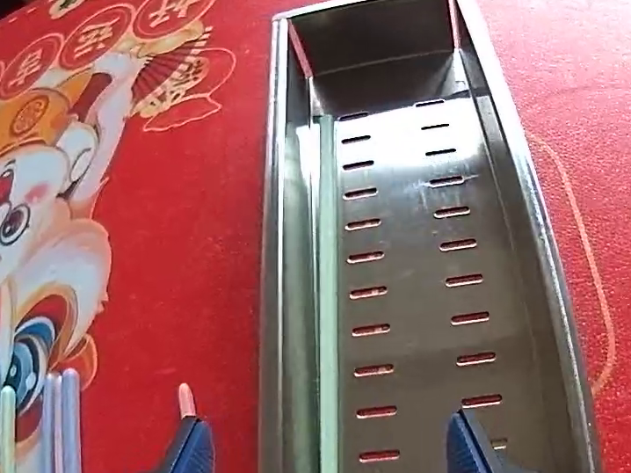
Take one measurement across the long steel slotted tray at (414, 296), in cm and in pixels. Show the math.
Actual span ≈ 9.5 cm
Edge pixels: (262, 343), (576, 343)
Span in the image = 576 − 262 = 314 px
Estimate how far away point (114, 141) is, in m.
0.299
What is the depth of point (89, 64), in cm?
35.2
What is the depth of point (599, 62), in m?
0.233
